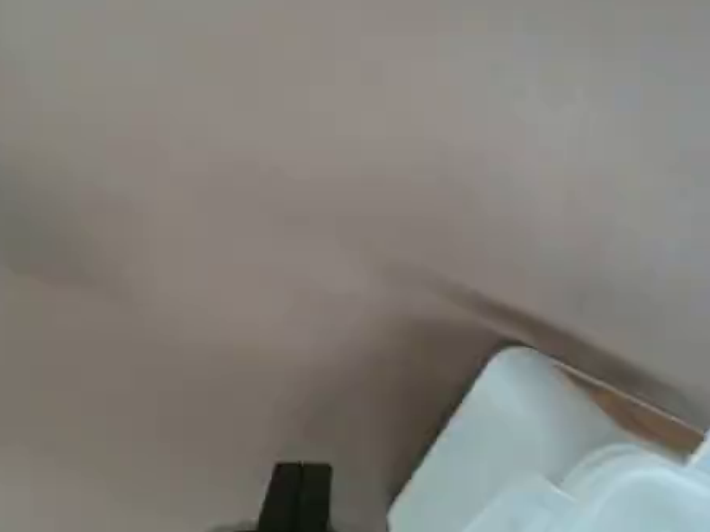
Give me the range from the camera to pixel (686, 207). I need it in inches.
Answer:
12.3 in or so.
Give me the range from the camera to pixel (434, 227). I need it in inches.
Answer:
11.7 in or so.
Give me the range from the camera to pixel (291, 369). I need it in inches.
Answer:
12.2 in or so.
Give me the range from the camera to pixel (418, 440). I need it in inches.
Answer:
13.2 in or so.
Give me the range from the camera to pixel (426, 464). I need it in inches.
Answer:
12.8 in or so.
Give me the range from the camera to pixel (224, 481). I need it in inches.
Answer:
12.8 in or so.
